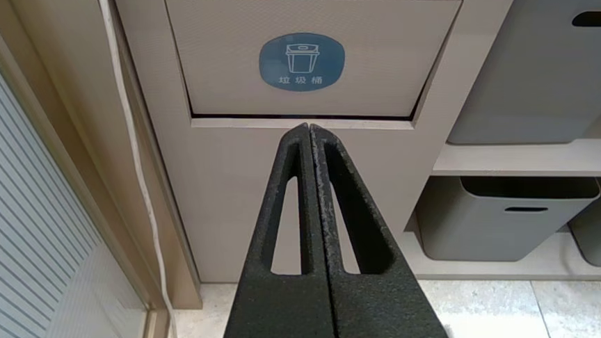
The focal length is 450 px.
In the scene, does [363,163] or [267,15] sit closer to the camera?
[267,15]

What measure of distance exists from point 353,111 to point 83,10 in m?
0.36

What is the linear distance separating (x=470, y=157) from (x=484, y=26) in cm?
30.6

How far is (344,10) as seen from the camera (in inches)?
18.56

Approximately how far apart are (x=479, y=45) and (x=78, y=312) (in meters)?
0.60

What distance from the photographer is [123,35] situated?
48.0cm

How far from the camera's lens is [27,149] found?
0.44m

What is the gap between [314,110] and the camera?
0.62 m

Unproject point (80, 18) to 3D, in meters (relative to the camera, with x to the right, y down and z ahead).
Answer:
(-0.206, -0.141, 0.407)

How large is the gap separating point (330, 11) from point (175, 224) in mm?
462

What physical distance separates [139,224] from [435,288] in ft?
2.33

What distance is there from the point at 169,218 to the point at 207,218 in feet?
0.31

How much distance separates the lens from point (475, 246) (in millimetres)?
1023

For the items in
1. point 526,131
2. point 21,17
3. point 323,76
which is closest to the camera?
point 21,17

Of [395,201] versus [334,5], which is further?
[395,201]

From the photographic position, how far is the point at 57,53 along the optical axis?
0.43 m

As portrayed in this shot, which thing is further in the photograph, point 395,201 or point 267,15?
point 395,201

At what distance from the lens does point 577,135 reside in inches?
29.95

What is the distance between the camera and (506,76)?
0.62 m

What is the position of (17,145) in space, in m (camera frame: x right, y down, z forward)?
(-0.275, -0.023, 0.422)

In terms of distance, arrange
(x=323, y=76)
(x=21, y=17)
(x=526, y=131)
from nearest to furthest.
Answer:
(x=21, y=17) < (x=323, y=76) < (x=526, y=131)

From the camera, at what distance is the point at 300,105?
2.005ft

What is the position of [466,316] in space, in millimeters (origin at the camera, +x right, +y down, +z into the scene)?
(372, 333, 1061)
